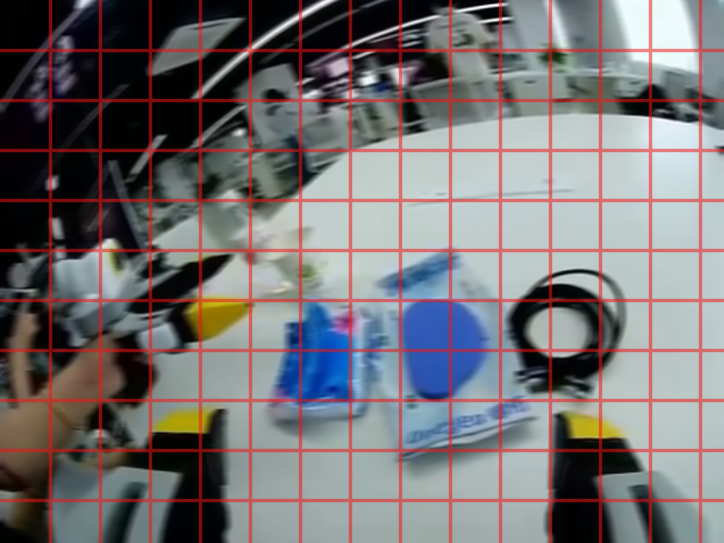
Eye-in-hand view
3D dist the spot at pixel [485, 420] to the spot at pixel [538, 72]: 3.3 m.
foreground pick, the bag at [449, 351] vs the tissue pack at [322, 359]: The bag.
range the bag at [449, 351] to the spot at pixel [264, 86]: 6.6 m.
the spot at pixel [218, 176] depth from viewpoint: 5.5 m.
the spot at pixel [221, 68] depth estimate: 3.7 m.
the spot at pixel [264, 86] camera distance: 5.0 m.
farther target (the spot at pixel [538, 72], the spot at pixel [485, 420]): The spot at pixel [538, 72].
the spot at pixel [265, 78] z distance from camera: 4.9 m.
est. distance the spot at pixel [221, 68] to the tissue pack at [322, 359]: 5.5 m.
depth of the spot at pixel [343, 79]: 3.0 m.
